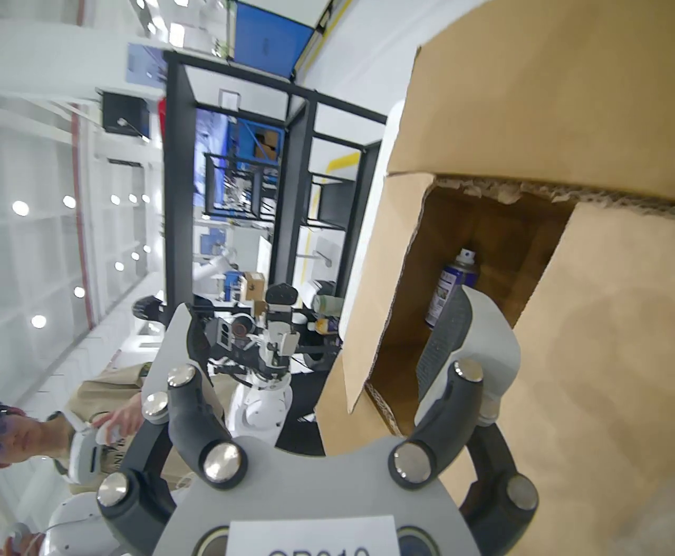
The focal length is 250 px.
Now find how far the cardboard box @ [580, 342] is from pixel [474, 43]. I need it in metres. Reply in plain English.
The segment joining pixel [474, 43] and the cardboard box @ [580, 342] has a length of 0.212 metres.
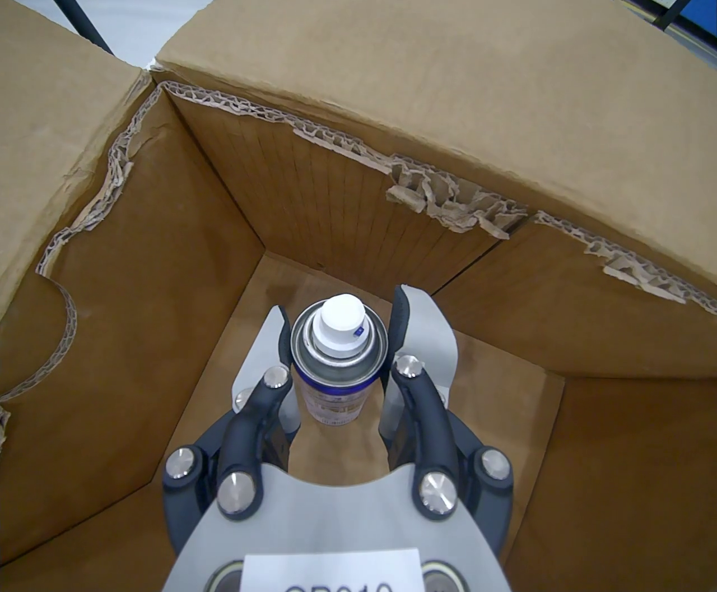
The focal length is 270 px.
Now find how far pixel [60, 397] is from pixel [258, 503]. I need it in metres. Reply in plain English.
The segment joining pixel [258, 503] and pixel [60, 397] has a length of 0.115 metres.
